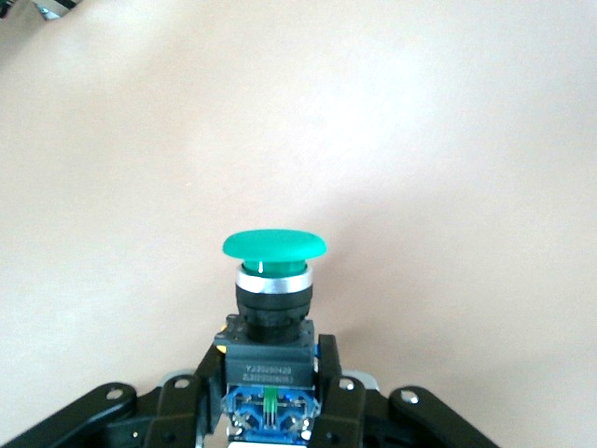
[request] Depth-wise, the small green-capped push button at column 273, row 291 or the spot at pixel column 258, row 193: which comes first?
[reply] the small green-capped push button at column 273, row 291
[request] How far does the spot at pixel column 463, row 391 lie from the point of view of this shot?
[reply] 41.0 cm from the camera.
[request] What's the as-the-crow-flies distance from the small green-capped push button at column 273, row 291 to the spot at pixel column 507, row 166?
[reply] 34.0 cm
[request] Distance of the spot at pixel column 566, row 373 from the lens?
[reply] Around 39.4 cm.
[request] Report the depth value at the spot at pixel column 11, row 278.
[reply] Estimated at 45.4 cm.
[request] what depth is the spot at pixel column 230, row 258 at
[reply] Roughly 41.9 cm.
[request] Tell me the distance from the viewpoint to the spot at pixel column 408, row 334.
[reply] Close to 40.8 cm.
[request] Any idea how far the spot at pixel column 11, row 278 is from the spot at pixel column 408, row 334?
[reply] Just about 49.4 cm.
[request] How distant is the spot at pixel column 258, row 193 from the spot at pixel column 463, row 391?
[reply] I get 32.4 cm.
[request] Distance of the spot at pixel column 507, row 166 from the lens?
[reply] Roughly 37.2 cm.
